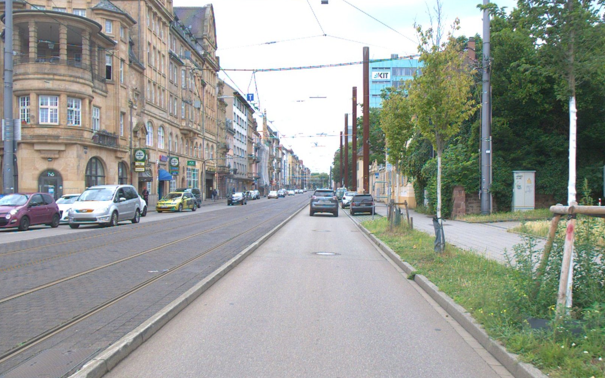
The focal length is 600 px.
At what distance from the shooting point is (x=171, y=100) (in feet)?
221

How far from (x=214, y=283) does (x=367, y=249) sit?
308 inches

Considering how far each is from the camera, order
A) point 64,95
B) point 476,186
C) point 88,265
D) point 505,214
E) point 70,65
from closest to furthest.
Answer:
point 88,265 < point 505,214 < point 476,186 < point 64,95 < point 70,65

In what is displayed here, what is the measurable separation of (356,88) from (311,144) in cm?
1276

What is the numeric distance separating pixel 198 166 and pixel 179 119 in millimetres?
10973

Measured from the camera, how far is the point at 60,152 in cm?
4022

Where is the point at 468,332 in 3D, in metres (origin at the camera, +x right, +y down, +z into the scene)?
(1.91, 1.57, 6.85)

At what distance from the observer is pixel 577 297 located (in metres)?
6.40

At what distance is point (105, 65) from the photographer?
153 feet

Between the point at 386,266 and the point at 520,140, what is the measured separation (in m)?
20.0

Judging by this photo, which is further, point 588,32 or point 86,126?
point 86,126

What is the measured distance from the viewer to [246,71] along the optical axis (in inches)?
1182

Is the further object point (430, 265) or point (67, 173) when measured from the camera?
point (67, 173)

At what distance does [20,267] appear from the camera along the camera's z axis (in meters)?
11.9

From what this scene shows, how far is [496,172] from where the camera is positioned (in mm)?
29816

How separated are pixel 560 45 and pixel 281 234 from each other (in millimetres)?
16472

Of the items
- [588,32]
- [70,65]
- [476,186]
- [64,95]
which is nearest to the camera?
[588,32]

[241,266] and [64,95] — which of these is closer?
[241,266]

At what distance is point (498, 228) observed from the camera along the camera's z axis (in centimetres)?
2325

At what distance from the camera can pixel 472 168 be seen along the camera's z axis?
30.3 m

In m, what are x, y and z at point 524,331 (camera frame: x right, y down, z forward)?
(2.30, 1.40, 6.17)

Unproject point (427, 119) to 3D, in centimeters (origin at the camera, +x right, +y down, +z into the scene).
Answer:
(284, -150, 1364)

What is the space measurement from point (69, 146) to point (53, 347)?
37.4m
